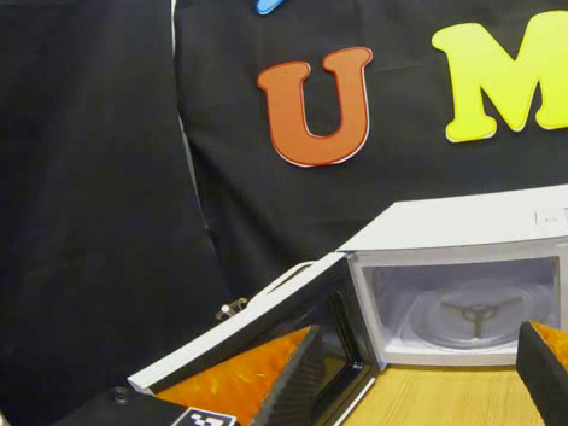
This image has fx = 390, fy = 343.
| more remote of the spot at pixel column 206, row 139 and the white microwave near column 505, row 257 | the spot at pixel column 206, row 139 |
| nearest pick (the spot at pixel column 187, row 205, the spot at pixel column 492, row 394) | the spot at pixel column 492, row 394 |
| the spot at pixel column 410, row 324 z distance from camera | 22.7 inches |
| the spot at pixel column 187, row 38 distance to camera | 38.7 inches |
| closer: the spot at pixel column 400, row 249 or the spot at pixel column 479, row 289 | the spot at pixel column 400, row 249 |
